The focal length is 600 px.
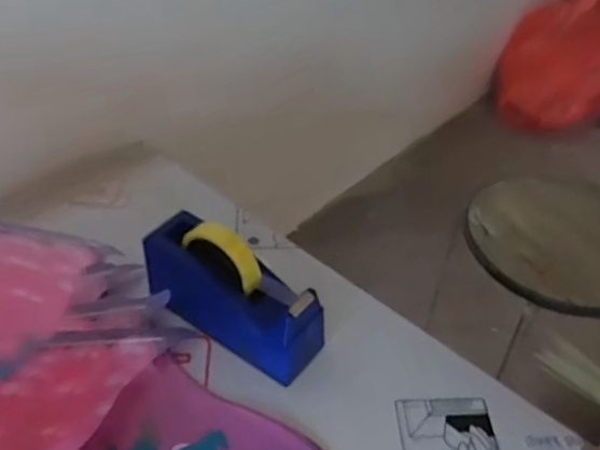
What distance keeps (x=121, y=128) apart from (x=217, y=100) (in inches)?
10.06

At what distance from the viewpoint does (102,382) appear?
1.927 feet

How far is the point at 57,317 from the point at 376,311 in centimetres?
35.4

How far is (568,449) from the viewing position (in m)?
0.580

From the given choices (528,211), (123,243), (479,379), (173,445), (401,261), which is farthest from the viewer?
(401,261)

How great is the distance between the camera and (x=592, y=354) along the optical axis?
1139 millimetres

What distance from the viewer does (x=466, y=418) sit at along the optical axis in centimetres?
59.6

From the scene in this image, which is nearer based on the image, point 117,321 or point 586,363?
point 117,321

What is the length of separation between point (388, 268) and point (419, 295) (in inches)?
4.26

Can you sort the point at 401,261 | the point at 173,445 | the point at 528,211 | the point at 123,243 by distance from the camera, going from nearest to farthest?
the point at 173,445
the point at 123,243
the point at 528,211
the point at 401,261

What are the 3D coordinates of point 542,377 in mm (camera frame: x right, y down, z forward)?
(480, 302, 1187)

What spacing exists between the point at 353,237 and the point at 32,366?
108.7 cm

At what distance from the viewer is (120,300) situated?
0.696m

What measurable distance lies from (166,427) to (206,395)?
0.051 m

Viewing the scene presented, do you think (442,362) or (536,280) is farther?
(536,280)

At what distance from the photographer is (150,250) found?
0.652m

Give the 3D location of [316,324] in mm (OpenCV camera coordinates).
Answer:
(17, 103, 619)

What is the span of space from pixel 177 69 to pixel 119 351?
989 mm

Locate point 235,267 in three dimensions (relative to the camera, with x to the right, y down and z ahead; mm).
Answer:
(-65, 43, 603)

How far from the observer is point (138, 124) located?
4.690 ft

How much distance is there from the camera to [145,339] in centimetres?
63.1

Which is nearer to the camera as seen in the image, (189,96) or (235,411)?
(235,411)

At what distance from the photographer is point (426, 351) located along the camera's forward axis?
2.162 feet
